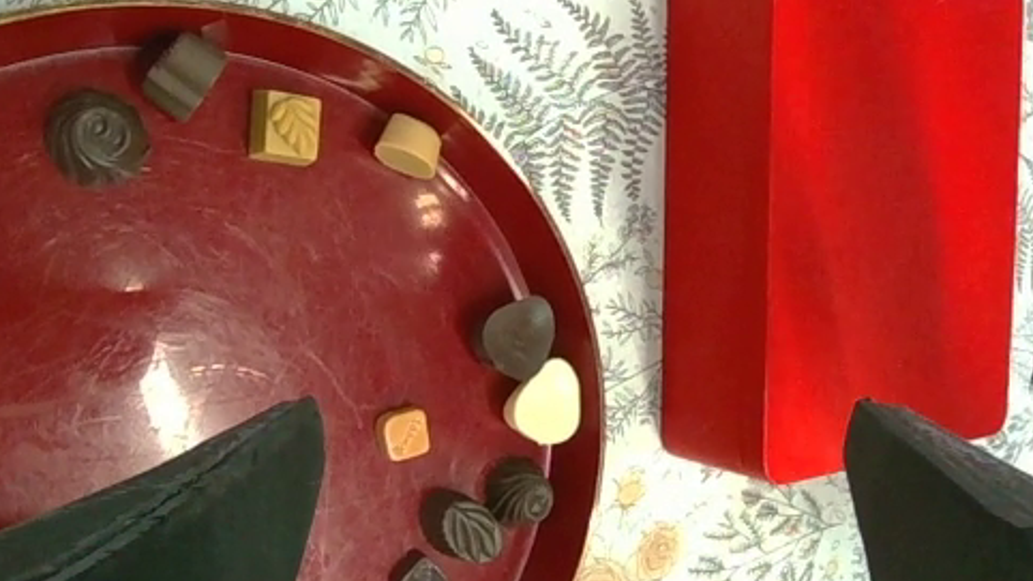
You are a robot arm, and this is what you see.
1. How far is the plate @ 133,309 away from the dark chocolate @ 95,138?
a: 5.7 centimetres b: 8.7 centimetres c: 13.5 centimetres
a
2. Width of the dark chocolate @ 95,138 please.
a: 1.6 centimetres b: 5.0 centimetres c: 2.8 centimetres d: 0.9 centimetres
c
3. Find the depth of the dark chocolate @ 95,138.
a: 40.3 centimetres b: 27.1 centimetres
b
